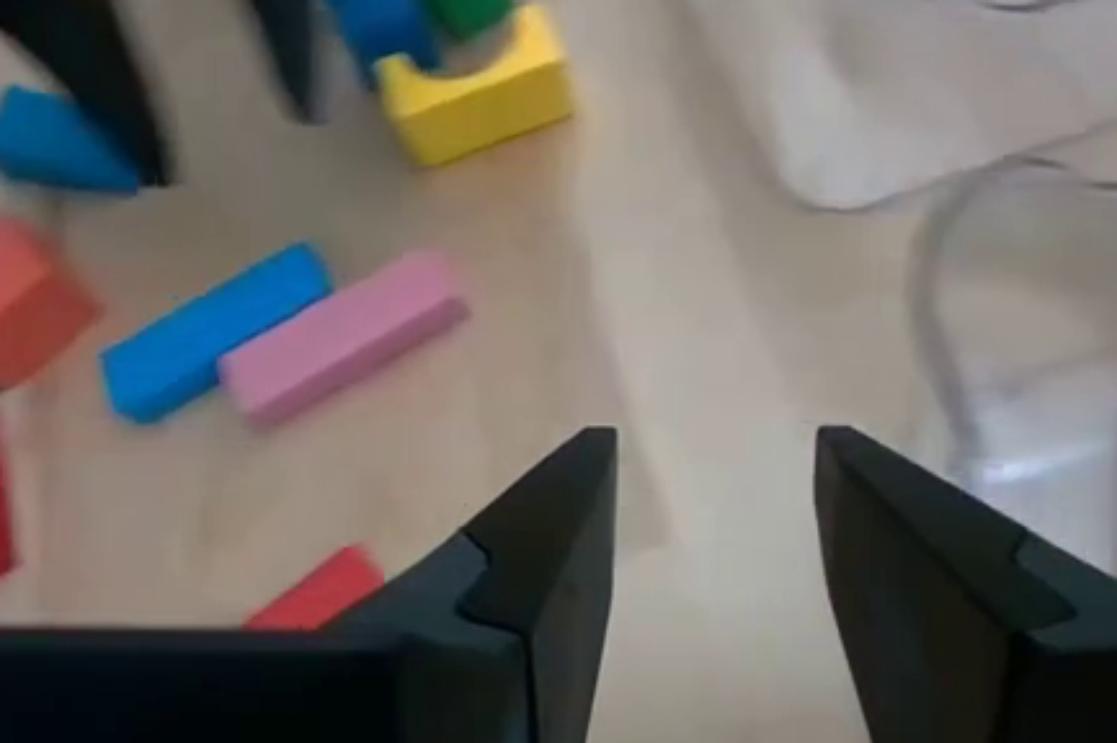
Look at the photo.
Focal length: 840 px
Poking the yellow block seen at (457, 114) so it drifts toward the blue block seen at (163, 362): right or left side, as the camera sees it?
=> right
If this photo were printed on thin paper and held up to a light, would the blue block seen at (163, 362) look to the left or right of the yellow block seen at (457, 114) when seen from the front?
=> left
Taking the top-left corner as the origin, which would have the maximum y pixel coordinate, the blue block seen at (163, 362) or the yellow block seen at (457, 114)?
=> the blue block
